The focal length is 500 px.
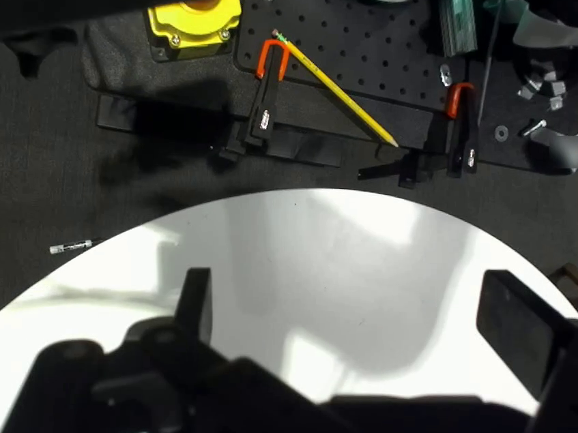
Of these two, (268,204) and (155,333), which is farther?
(268,204)

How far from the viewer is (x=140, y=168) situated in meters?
1.329

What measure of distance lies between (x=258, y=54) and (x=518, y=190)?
1.423 metres

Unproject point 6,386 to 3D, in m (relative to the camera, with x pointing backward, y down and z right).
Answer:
(-0.462, 0.163, -0.271)

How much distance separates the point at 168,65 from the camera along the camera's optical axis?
0.525 m

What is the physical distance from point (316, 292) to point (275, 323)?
2.28 inches

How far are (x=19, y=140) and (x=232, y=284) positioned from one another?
97.8 centimetres

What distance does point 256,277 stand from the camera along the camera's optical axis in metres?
0.537

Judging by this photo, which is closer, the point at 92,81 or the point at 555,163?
the point at 92,81

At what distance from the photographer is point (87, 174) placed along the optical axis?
1287 millimetres

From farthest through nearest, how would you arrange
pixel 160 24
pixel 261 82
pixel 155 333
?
1. pixel 261 82
2. pixel 160 24
3. pixel 155 333

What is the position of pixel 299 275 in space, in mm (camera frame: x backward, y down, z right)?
(-552, 65, 11)

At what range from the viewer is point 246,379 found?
0.092m

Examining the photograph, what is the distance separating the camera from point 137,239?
50.5cm

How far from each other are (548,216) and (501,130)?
1276mm

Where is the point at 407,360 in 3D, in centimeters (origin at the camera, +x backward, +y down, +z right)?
(-59.3, 16.8, 13.7)

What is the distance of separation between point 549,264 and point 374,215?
1.444 meters

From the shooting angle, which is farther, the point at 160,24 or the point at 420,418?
the point at 160,24

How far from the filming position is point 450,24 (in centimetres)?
60.7

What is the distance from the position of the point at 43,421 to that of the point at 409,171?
2.097ft

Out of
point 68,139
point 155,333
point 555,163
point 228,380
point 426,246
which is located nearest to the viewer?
point 228,380

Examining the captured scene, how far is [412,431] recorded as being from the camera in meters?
0.089

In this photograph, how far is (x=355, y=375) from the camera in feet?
1.881
